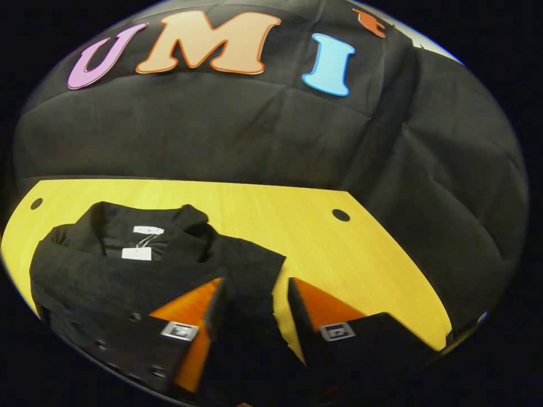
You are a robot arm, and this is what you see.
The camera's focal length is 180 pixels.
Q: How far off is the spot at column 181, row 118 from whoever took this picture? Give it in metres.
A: From the lens, the spot at column 181, row 118 is about 0.340 metres away.
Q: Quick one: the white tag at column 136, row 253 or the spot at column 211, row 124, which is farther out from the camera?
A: Seen from the camera, of the spot at column 211, row 124 and the white tag at column 136, row 253 the further one is the spot at column 211, row 124.
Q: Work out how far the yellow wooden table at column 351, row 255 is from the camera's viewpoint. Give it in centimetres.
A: Measured from the camera, the yellow wooden table at column 351, row 255 is 29.6 centimetres away.
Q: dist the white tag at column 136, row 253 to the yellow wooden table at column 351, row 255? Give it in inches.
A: The distance of the white tag at column 136, row 253 from the yellow wooden table at column 351, row 255 is about 14.0 inches.
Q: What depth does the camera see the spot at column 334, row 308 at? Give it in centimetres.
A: The distance between the lens and the spot at column 334, row 308 is 8.4 centimetres.
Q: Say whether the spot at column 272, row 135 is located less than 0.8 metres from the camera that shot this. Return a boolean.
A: true
